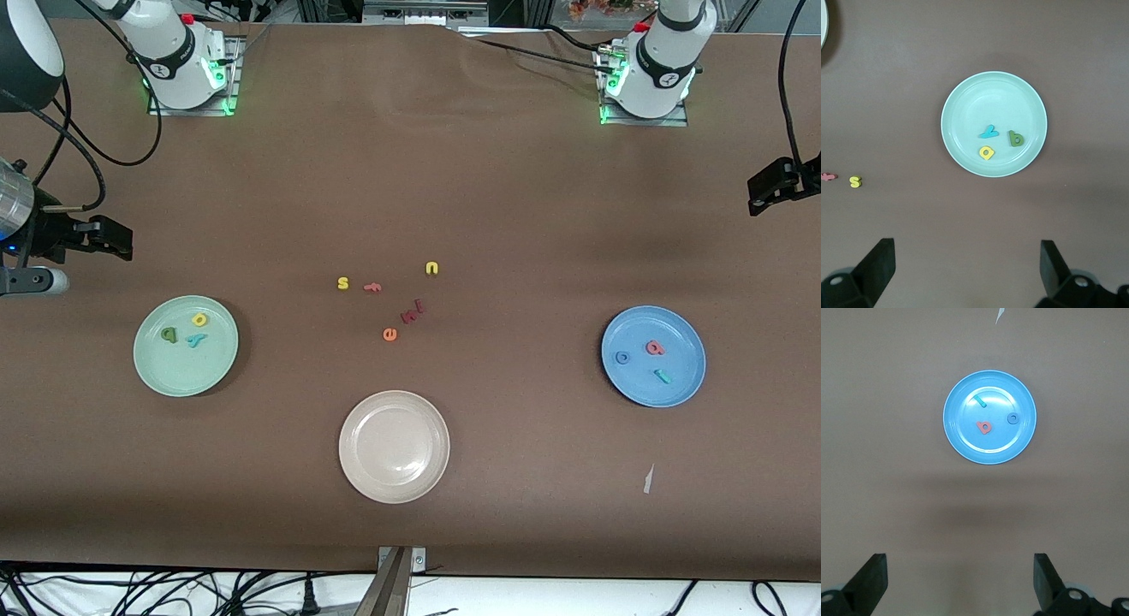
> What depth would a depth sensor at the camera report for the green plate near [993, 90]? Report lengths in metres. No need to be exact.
0.47 metres.
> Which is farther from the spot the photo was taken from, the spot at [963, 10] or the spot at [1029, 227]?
The spot at [1029, 227].
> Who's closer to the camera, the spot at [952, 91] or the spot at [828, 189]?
The spot at [952, 91].
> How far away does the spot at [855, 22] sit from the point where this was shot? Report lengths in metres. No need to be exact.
0.47 metres.
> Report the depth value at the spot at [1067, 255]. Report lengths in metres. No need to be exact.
0.54 metres.
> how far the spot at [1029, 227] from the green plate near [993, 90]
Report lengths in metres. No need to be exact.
0.30 metres.
